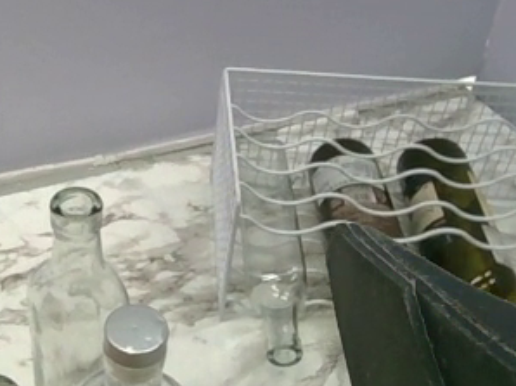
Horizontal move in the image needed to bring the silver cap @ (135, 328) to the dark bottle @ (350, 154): right.
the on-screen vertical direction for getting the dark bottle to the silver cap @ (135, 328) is down
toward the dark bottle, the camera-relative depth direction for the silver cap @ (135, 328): farther
